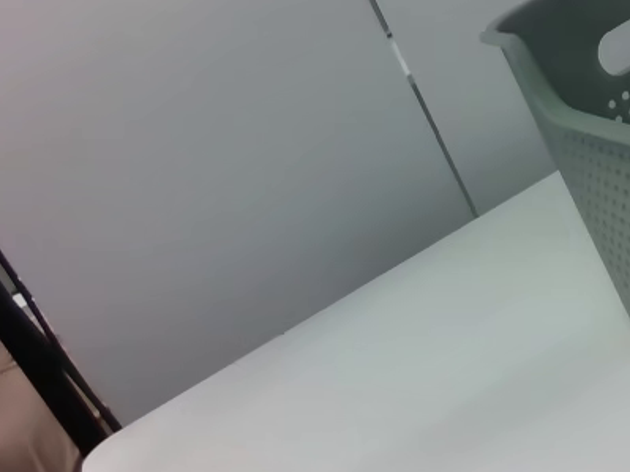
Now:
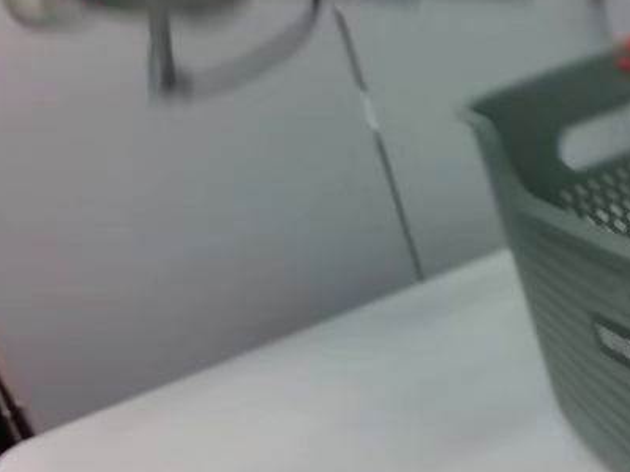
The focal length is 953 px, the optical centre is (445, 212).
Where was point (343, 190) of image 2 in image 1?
[384, 137]
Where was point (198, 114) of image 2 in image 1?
[226, 83]
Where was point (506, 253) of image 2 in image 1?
[555, 175]
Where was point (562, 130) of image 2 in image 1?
[598, 36]
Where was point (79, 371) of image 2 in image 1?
[156, 356]
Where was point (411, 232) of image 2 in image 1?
[459, 169]
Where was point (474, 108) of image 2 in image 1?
[501, 28]
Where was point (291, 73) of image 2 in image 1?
[311, 26]
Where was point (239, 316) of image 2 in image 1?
[302, 279]
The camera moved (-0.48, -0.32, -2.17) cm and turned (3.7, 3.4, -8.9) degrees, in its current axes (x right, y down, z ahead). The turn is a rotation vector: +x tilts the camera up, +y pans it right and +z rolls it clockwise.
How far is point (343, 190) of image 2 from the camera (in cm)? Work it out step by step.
Same point in image 1: (384, 137)
Lens distortion: small
With the camera's turn undone = (384, 137) rotated by (-3.7, -3.4, 8.9) degrees = (335, 185)
Parallax in x = 335 - 343 = -8 px, too small to triangulate
Estimated depth: about 89.8 cm
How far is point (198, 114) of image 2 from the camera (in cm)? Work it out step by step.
Same point in image 1: (226, 83)
Lens distortion: small
With the camera's turn undone = (226, 83) rotated by (-3.7, -3.4, 8.9) degrees = (186, 107)
Parallax in x = 186 - 198 = -12 px
Pixels from centre = 186 - 445 = -259 px
Depth = (focal length * move right - pixels from centre * move ahead) / parallax = (953 * (-0.48) - (-259) * (-2.17)) / (-12) = (-457.44 - 562.03) / (-12) = -1019.47 / (-12) = 85.0 cm
